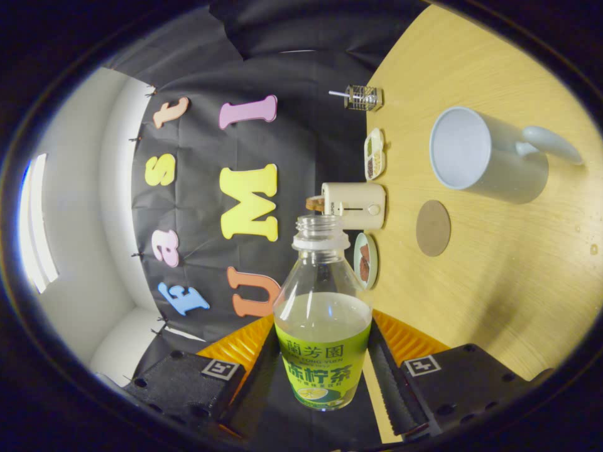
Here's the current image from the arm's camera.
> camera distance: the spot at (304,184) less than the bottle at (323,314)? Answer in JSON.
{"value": false}
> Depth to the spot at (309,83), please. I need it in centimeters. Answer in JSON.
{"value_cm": 66.8}
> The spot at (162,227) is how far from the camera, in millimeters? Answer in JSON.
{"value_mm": 837}
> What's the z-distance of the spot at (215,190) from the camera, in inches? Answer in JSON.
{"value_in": 30.7}
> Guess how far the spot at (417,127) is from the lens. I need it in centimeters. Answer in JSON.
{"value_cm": 28.0}
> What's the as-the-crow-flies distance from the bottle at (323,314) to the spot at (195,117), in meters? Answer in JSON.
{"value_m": 1.069}
